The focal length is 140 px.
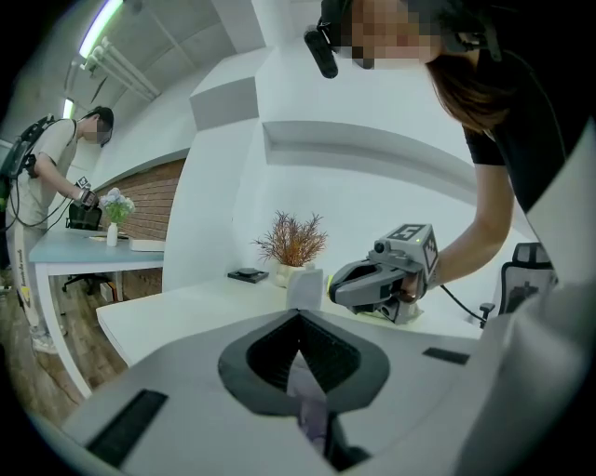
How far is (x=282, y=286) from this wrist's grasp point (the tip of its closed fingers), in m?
0.397

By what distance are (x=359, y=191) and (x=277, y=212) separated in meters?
0.412

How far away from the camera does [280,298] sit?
1.245ft

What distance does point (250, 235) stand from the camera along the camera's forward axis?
2.103ft

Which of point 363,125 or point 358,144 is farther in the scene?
point 358,144

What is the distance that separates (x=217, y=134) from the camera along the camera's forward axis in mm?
559

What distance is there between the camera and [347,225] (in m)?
0.632

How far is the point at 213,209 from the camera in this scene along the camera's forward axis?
52.1cm

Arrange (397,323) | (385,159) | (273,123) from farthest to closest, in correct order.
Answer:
(385,159), (273,123), (397,323)

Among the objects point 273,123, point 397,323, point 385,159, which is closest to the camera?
point 397,323

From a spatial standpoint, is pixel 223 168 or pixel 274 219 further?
pixel 274 219

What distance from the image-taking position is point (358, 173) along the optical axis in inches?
25.02

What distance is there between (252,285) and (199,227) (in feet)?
1.141

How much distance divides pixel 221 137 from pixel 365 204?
782mm

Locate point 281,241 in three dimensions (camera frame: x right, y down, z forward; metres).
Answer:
(-0.057, 0.005, 0.468)

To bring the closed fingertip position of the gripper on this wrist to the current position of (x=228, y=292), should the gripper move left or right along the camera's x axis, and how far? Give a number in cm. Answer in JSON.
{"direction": "left", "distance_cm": 20.2}

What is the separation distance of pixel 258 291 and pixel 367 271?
32.3 centimetres

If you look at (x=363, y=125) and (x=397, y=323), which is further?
(x=363, y=125)

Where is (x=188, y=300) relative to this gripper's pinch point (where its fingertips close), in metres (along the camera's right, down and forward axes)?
(-0.251, 0.082, 0.140)

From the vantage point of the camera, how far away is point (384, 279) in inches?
6.00

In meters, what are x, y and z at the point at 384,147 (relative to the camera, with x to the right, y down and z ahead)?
(0.438, -0.476, 0.581)

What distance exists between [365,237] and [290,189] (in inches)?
17.01

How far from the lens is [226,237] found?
1.644 ft

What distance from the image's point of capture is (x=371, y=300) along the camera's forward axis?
5.89 inches

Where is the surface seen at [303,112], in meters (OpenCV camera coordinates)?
(0.021, -0.597, 0.528)

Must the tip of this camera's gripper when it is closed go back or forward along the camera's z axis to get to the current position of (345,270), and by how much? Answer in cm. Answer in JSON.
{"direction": "forward", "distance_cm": 10.2}

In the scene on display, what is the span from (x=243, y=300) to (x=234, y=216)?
326mm
